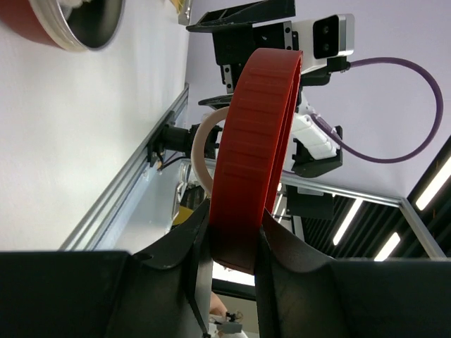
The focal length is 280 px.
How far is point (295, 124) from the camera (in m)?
0.52
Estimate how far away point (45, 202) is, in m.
0.29
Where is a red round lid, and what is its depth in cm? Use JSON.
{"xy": [256, 133], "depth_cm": 9.5}
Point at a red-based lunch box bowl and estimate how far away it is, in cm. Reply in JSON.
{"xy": [89, 27], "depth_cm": 24.5}
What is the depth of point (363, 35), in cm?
78.4
